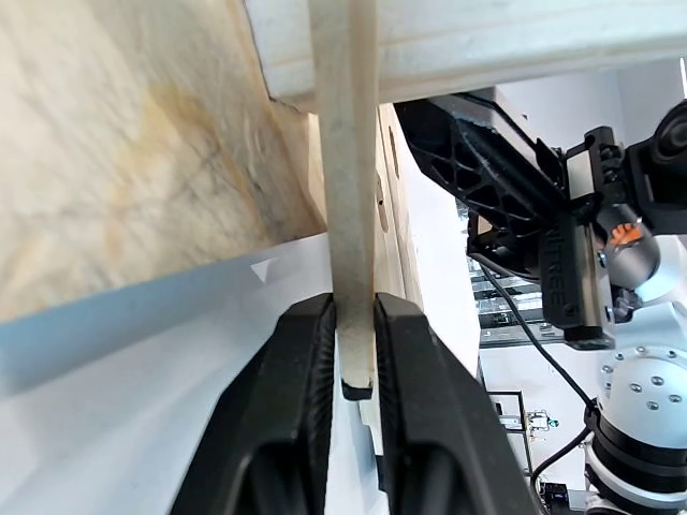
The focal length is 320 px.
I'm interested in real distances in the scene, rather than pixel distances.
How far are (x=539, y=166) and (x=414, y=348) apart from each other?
0.279 feet

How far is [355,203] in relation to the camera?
74 mm

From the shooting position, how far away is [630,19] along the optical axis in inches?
2.44

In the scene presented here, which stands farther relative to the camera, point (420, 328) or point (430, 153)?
point (430, 153)

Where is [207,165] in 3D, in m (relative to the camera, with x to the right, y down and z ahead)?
(-0.027, -0.021, 0.061)

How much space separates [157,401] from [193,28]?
0.075 metres

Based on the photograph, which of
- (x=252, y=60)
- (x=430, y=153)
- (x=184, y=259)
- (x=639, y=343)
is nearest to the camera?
(x=184, y=259)

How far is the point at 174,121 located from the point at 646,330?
223 millimetres

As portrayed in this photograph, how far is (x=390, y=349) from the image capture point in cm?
6.6

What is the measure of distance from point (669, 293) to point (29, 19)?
0.739ft

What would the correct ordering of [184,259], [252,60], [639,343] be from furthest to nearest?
[639,343]
[252,60]
[184,259]

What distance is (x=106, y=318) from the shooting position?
6.4 centimetres

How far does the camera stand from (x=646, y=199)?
0.109 m

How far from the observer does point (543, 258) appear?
0.400 ft

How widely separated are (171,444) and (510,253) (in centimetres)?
13.7

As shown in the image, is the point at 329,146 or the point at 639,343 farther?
the point at 639,343

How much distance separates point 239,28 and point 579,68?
0.258 feet

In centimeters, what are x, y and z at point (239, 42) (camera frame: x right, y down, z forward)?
(-2.5, -5.5, 7.5)

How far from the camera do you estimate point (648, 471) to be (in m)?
0.189

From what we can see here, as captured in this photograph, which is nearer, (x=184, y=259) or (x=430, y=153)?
(x=184, y=259)

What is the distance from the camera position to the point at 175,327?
3.01 inches

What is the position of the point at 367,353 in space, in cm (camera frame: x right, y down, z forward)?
(0.5, 2.3, 10.2)

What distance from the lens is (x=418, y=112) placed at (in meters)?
0.099
